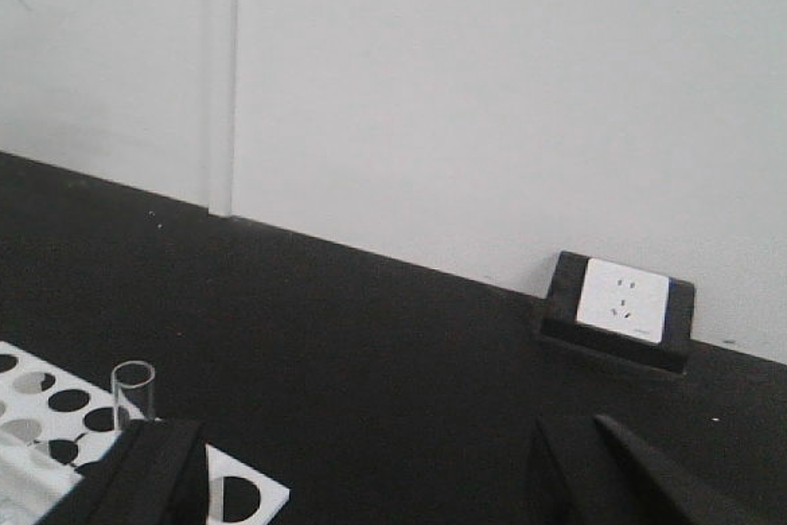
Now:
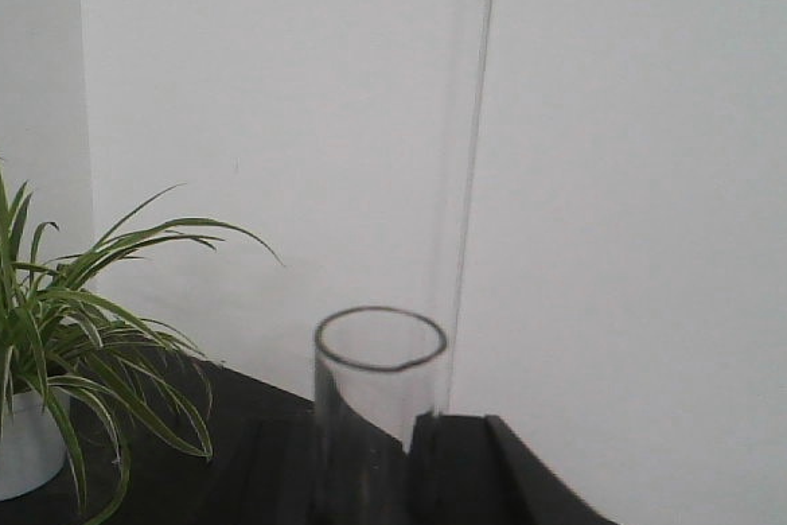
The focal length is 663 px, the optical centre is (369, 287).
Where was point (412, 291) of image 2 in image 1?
[185, 39]
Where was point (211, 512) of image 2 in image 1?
on the gripper
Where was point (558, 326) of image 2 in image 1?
[336, 69]
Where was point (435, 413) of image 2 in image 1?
on the gripper
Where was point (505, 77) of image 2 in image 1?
out of view
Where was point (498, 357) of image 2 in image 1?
[279, 107]
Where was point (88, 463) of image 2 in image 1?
out of view
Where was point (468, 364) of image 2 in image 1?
[250, 117]
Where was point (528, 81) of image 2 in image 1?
out of view
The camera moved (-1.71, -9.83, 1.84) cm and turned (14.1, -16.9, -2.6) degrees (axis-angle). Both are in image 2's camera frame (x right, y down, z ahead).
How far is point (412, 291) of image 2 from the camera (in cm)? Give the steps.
Same point in image 1: (185, 39)
Lens distortion: small
With the camera's turn undone = (185, 39) rotated by (-14.1, 16.9, 2.6) degrees = (397, 215)
Shift in y = 215 - 291 = -76 px
Pixels from centre = 215 - 287 = -72 px
Depth = (focal length × move down - pixels from centre × move ahead) / shift = (663 × (-9.83) - (-72) × 1.84) / (-76) = (-6517.29 - (-132.48)) / (-76) = -6384.81 / (-76) = 84.0 cm
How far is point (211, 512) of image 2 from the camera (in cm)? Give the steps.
Same point in image 1: it moves with the camera, so can't triangulate
Depth by eye ≈ 9.2 cm
